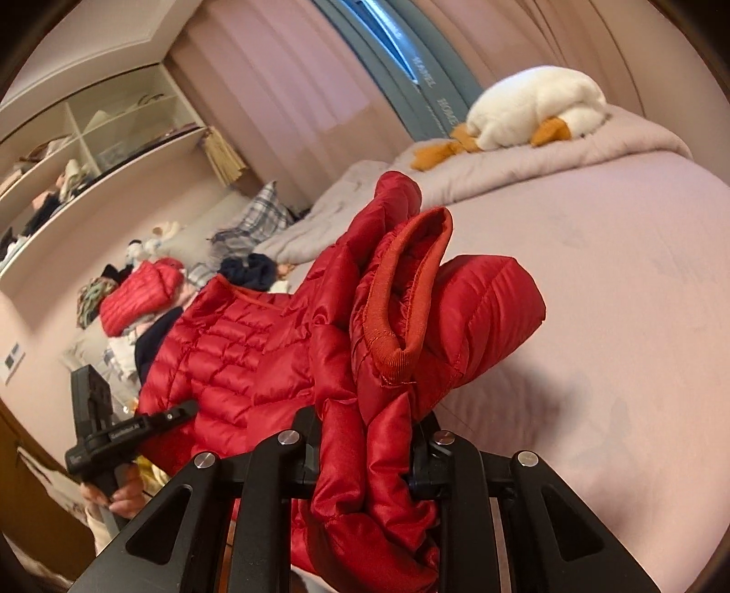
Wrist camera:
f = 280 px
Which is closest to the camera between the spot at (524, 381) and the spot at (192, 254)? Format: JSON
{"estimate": "spot at (524, 381)"}
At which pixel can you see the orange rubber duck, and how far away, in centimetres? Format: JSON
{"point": null, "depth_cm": null}
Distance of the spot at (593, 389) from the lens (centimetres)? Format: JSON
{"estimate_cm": 18.9}
